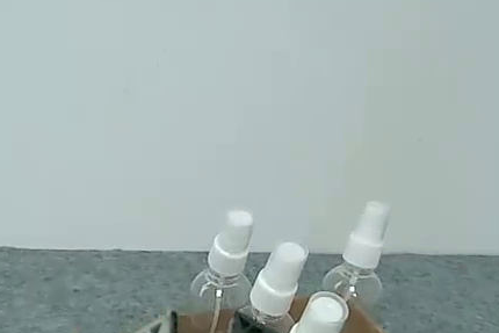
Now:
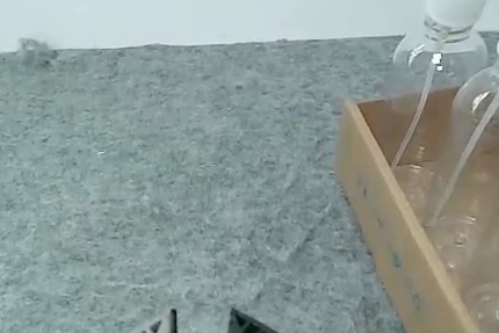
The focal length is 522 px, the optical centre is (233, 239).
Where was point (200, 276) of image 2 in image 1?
out of view
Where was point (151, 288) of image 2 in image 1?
out of view
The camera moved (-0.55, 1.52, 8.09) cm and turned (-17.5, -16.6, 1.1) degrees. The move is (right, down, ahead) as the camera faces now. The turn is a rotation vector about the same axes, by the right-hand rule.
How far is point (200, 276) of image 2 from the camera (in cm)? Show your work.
Match in image 1: out of view, so can't triangulate
Depth by eye: about 28.2 cm
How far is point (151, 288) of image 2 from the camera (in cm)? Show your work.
Match in image 1: out of view, so can't triangulate
Depth by eye: about 27.9 cm
